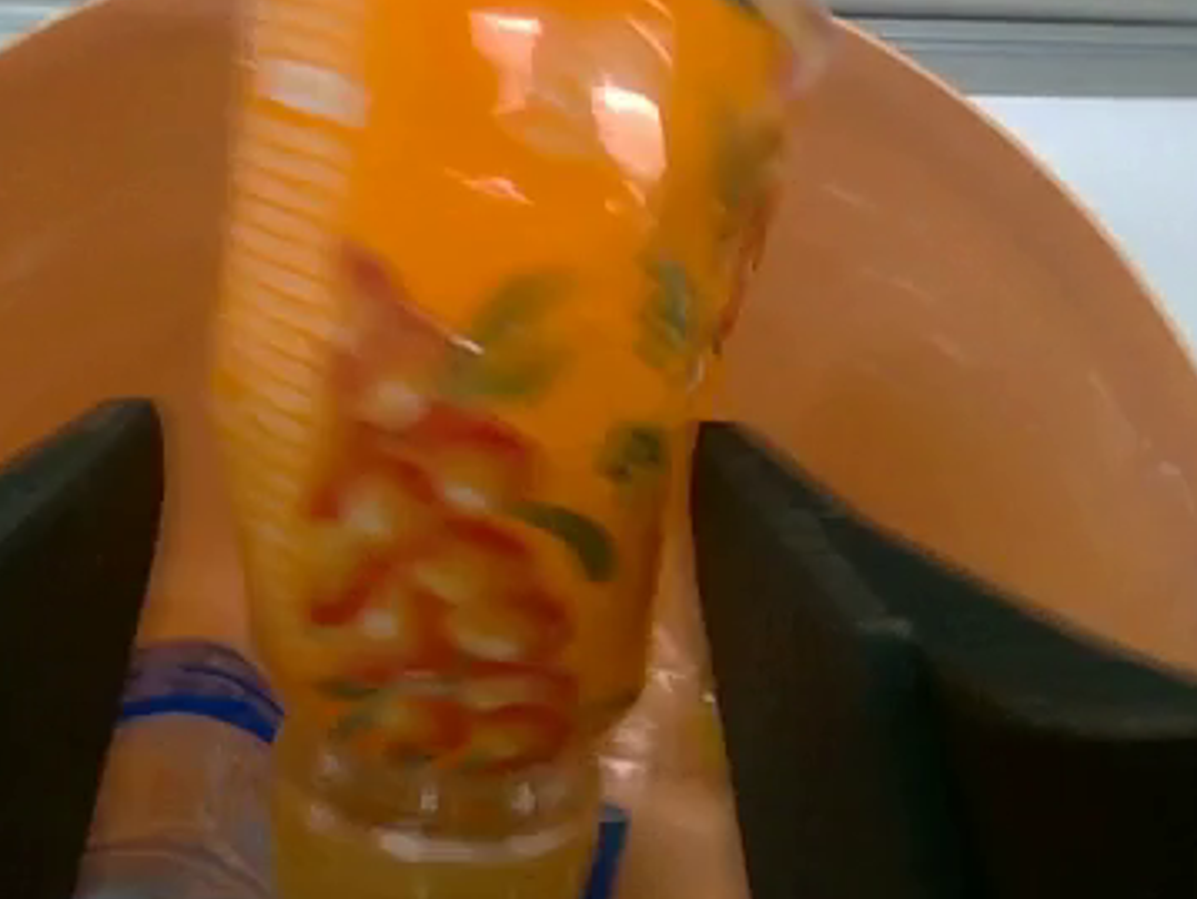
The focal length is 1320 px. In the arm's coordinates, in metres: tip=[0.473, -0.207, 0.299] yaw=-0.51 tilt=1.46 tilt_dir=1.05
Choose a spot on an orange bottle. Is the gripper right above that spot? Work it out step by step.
Orange bottle: at (489, 456)
Going straight down, the gripper lands at: (417, 446)
Gap right in the picture ≈ 0.007 m
Gap up in the picture ≈ -0.009 m
Picture right, in the arm's axes = (cos(yaw), sin(yaw)) = (cos(-0.51), sin(-0.51)) = (0.873, -0.488)
Picture up, in the arm's axes = (-sin(yaw), cos(yaw)) = (0.488, 0.873)
Move = gap right × picture right + gap up × picture up = 0.007 × (0.873, -0.488) + (-0.009) × (0.488, 0.873) = (0.002, -0.011) m
Goal = tip + move = (0.473, -0.207) + (0.002, -0.011) = (0.475, -0.218) m
Length of the move = √(0.002² + (-0.011)²) = 0.011 m
Lined up (within 0.02 m)? 0.011 < 0.02, so yes
